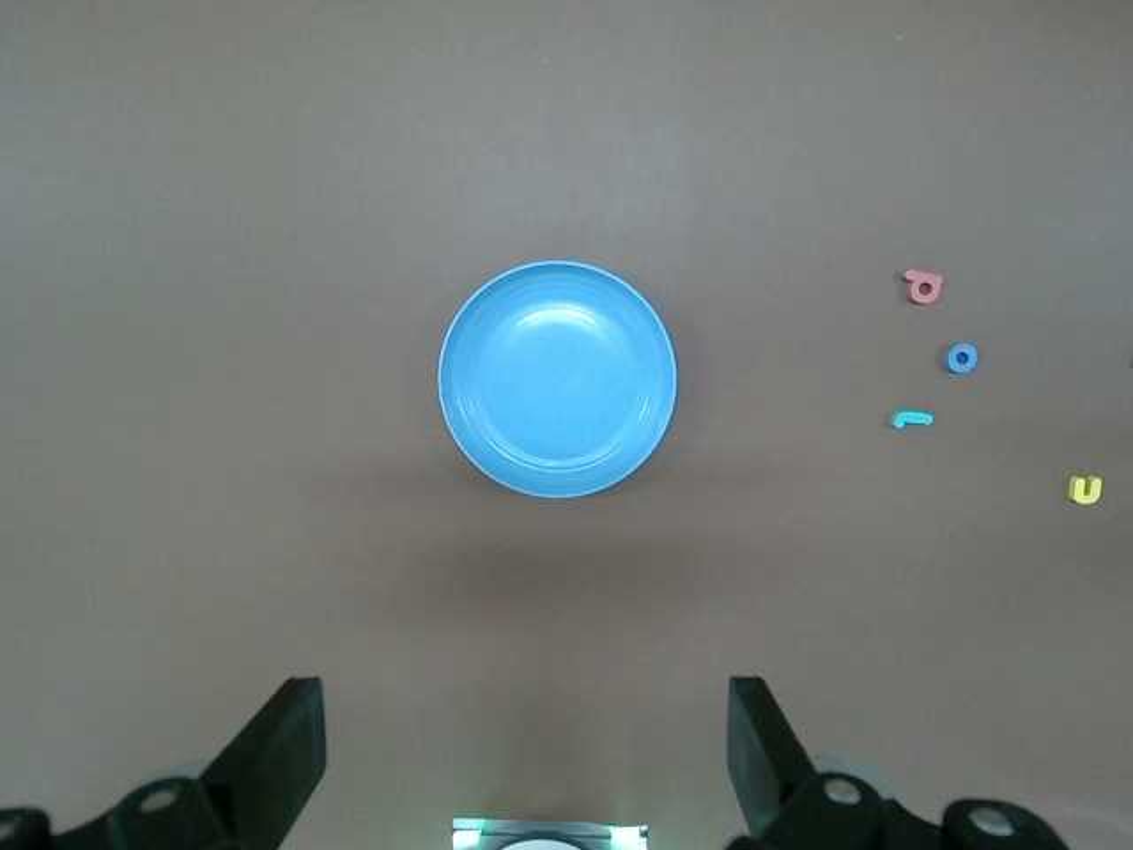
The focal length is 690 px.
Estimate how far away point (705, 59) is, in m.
0.545
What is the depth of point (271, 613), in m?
0.637
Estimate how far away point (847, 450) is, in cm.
60.4
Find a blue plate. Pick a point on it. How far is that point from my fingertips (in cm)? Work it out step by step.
Where the fingertips would meet: at (528, 692), depth ≈ 16.4 cm
Blue plate: at (558, 381), depth ≈ 58.8 cm
Ahead = object depth - fingertip depth = 58.8 - 16.4 = 42.4 cm
Right of the fingertips ≈ -0.1 cm
Down from the fingertips ≈ -10.6 cm
Distance = √(ahead² + right² + down²) = √(42.4² + (-0.1)² + (-10.6)²) = 43.7 cm
